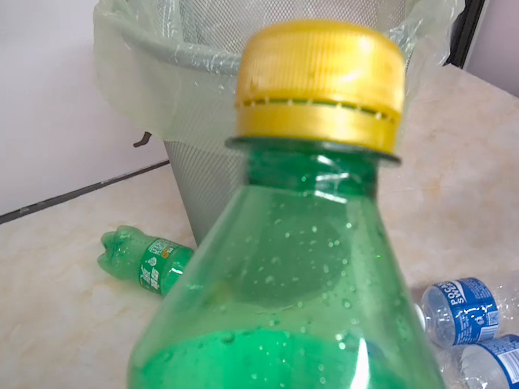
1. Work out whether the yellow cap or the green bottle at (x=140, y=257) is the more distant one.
the green bottle
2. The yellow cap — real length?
1.2 inches
